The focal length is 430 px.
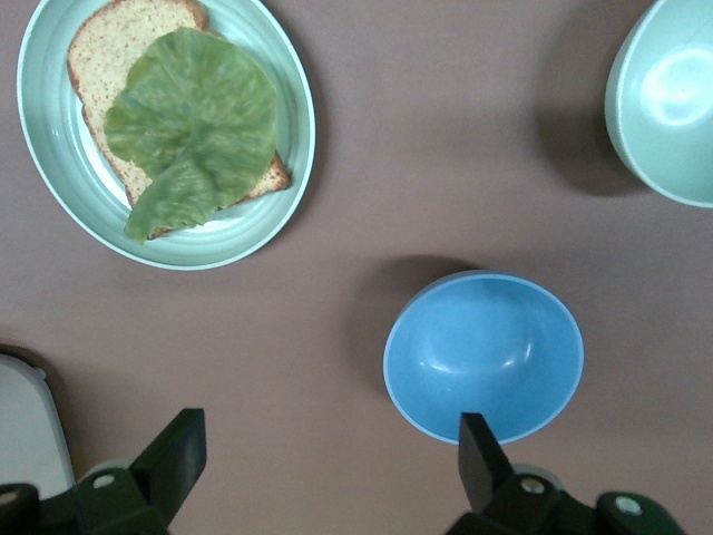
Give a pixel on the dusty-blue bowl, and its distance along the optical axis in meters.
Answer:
(482, 354), 0.342 meters

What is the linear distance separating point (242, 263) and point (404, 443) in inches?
8.48

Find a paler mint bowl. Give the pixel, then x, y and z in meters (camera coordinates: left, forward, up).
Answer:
[668,100], at (-0.198, 0.274, 0.110)

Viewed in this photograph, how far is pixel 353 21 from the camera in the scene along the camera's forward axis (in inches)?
10.93

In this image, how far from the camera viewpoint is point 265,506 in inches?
16.80

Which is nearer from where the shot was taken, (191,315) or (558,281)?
(558,281)

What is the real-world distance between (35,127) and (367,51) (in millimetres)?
230

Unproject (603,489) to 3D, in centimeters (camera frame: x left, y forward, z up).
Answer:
(-22.4, 39.4, -20.0)

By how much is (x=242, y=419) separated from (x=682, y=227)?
0.39 meters

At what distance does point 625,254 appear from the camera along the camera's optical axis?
12.57 inches

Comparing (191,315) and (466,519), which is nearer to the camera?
(466,519)

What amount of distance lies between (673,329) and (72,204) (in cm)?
46.3

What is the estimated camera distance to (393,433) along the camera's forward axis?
1.270ft

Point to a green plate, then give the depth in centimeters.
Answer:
(33, 134), 29.1 centimeters

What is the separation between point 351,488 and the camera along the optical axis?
411 mm

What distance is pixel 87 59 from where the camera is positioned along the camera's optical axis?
0.899ft

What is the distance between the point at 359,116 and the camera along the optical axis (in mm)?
297

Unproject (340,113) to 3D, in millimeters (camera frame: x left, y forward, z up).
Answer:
(14, 297, 110)

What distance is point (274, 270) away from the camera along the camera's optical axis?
13.39 inches

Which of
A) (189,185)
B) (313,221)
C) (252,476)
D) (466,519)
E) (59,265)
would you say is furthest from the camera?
(252,476)
